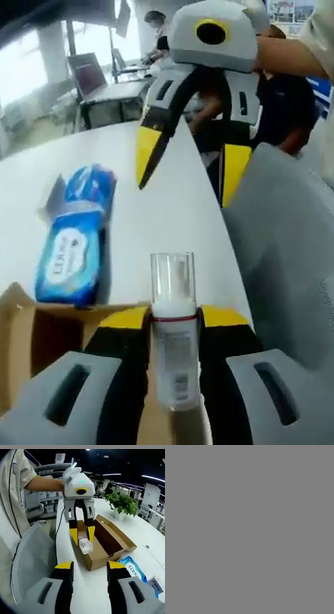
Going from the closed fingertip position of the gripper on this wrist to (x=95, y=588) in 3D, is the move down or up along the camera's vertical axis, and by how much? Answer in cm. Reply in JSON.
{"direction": "down", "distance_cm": 16.5}

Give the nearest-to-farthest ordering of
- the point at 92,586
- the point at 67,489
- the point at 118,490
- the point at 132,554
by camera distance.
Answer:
1. the point at 67,489
2. the point at 92,586
3. the point at 132,554
4. the point at 118,490

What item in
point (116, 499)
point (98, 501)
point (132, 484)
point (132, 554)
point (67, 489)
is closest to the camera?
point (67, 489)

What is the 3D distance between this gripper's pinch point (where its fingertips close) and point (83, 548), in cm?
5.1

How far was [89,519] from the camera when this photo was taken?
7.69 inches

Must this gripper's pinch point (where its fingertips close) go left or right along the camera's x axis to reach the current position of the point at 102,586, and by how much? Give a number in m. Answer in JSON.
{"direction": "right", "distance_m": 0.046}

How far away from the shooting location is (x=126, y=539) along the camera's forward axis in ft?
1.318

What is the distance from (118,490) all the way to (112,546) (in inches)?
262.66

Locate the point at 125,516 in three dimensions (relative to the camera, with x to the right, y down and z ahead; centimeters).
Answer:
(55.8, -19.1, 80.9)

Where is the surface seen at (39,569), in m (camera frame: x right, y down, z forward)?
(-0.171, 0.150, 0.221)

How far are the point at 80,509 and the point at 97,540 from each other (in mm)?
589

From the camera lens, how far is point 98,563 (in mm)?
250

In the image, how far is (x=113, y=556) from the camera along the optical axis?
25.4 cm

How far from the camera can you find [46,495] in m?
1.923

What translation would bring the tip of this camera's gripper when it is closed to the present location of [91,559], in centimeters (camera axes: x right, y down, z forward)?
(0.3, 4.1, 10.2)

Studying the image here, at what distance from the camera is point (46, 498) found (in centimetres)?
197.0

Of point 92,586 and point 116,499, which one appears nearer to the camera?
point 92,586

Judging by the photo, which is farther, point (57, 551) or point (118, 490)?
point (118, 490)

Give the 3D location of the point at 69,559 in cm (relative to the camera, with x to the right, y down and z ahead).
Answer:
(-6.3, 13.3, 32.4)

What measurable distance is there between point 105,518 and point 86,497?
381mm

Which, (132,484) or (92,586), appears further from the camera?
(132,484)

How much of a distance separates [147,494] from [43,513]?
6.288 meters

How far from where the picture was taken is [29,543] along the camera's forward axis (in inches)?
8.82

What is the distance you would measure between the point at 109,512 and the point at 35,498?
78.69 inches

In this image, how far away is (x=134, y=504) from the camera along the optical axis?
548 mm

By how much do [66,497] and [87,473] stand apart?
691.5 cm

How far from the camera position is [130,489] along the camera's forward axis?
14.045 feet
